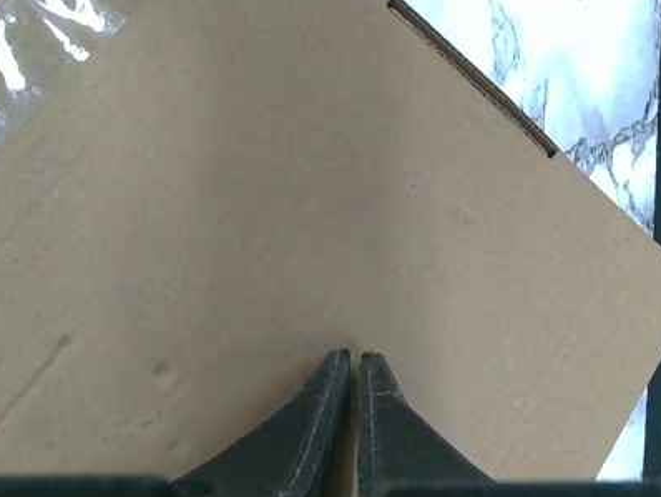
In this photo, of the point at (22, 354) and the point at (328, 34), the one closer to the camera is the point at (22, 354).
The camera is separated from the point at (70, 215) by 14 cm.
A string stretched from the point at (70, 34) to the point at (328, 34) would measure 6 cm.
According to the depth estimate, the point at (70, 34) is 15 cm from the camera.
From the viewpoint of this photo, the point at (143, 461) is 14 cm away.
